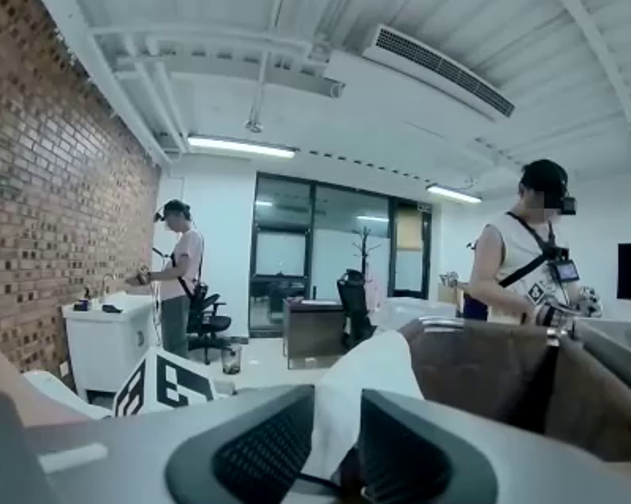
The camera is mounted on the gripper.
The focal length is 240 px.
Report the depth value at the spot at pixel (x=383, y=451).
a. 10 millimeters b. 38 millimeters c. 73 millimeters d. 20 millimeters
c
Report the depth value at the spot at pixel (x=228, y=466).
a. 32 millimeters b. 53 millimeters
b
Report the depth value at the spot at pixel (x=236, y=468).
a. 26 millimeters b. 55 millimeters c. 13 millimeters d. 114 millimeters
b
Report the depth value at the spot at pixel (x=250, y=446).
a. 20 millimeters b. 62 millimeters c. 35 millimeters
b
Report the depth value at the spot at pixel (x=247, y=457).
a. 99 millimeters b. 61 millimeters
b
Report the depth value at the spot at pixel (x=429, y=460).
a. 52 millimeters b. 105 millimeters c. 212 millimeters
a
